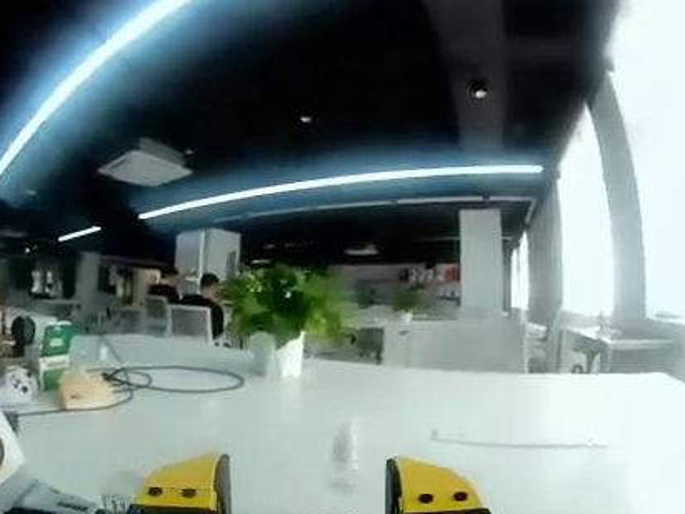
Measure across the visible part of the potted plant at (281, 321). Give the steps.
Actual size ≈ 29.5 cm
Opposite edges: (233, 328), (341, 313)
Size in the image = √((341 - 233)² + (328 - 313)²) = 109 px
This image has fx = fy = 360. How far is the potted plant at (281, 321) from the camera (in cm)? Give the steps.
Distance from the camera = focal length · actual size / size in the image = 360 · 29.5 / 109 = 97.4 cm
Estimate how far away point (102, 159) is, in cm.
336.9
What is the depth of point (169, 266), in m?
4.96
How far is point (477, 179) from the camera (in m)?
4.13
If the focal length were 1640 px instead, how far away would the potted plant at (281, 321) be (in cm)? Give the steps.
Distance from the camera = focal length · actual size / size in the image = 1640 · 29.5 / 109 = 443.9 cm
